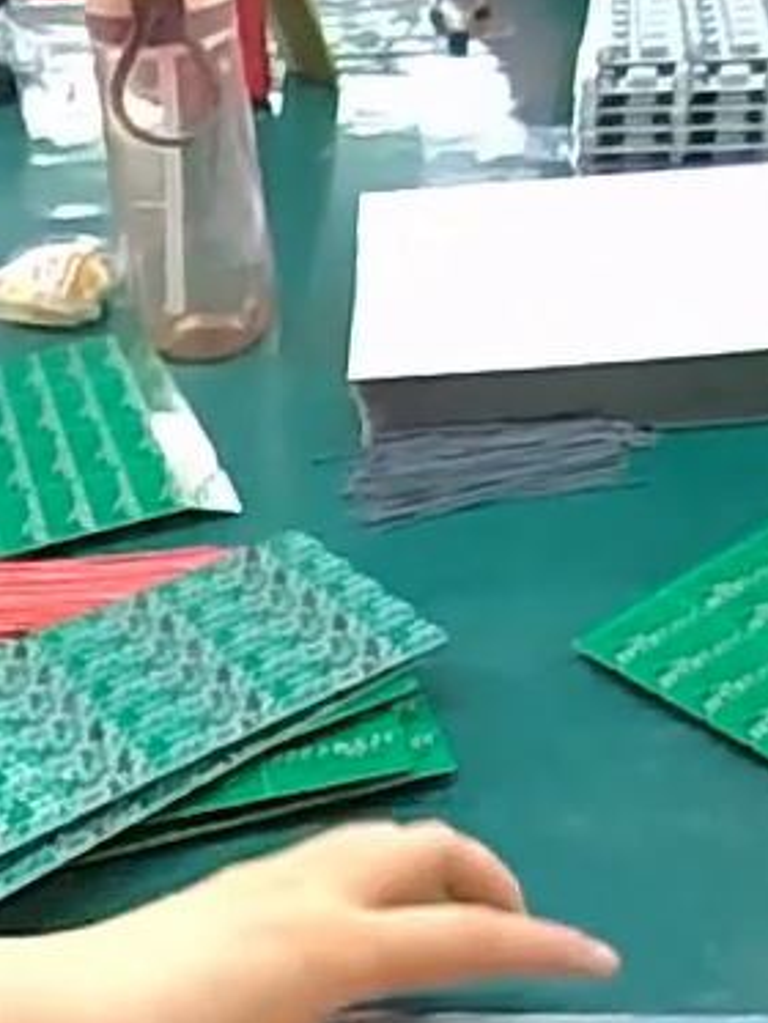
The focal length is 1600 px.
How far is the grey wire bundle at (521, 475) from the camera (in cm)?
69.7
